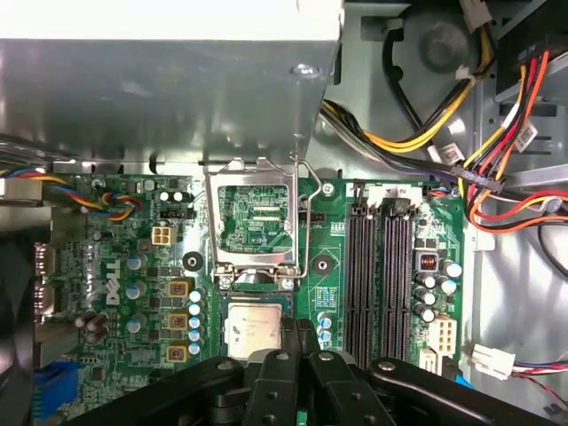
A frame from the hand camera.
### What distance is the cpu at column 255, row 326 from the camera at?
7.7 in

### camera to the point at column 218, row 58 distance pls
2.7 in

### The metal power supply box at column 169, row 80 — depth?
3.1 in

